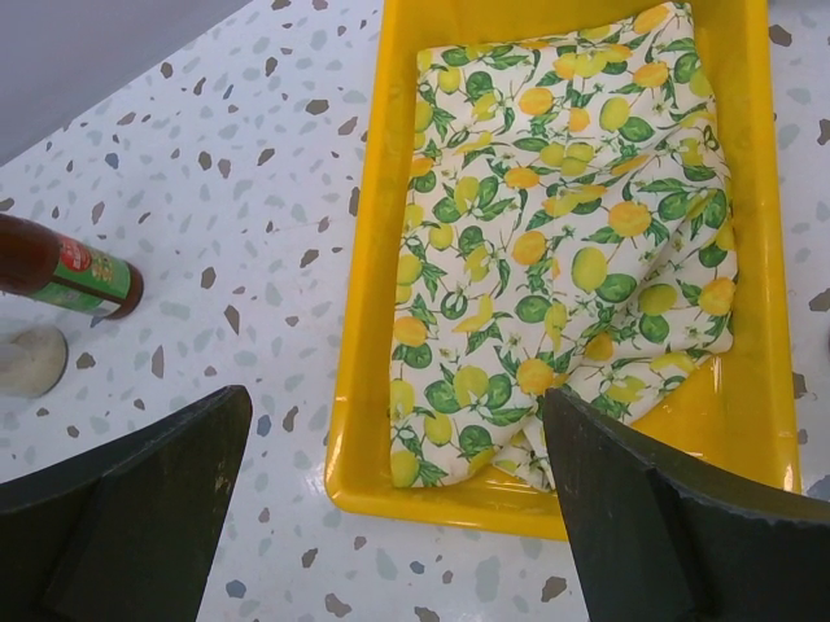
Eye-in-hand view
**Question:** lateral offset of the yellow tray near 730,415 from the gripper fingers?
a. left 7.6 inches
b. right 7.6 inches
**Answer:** b. right 7.6 inches

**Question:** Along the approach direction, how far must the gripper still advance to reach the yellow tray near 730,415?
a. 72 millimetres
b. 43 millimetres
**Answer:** a. 72 millimetres

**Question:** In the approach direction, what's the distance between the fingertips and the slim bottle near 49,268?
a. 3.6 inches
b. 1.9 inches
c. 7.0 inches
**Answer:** c. 7.0 inches

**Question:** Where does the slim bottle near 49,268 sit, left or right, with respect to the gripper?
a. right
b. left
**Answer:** b. left

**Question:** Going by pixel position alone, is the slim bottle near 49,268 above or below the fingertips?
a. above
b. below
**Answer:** a. above

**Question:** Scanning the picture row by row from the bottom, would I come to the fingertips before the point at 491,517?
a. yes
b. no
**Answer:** b. no

